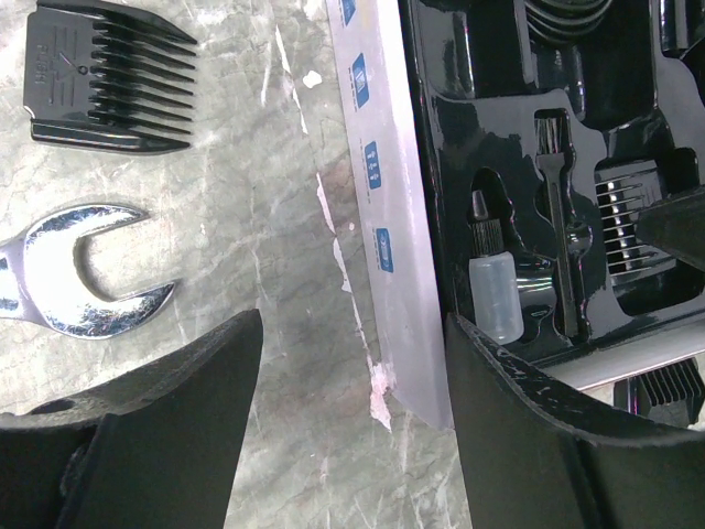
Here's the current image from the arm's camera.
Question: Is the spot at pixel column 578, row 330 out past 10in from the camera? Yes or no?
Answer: No.

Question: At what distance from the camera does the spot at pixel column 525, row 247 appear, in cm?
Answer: 16cm.

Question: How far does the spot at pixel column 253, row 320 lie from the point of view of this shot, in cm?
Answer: 14cm.

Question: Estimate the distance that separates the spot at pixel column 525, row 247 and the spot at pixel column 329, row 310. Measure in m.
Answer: 0.08m.

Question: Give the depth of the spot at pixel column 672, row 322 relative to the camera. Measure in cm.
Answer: 18cm.

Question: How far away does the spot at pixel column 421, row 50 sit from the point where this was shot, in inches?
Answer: 6in.

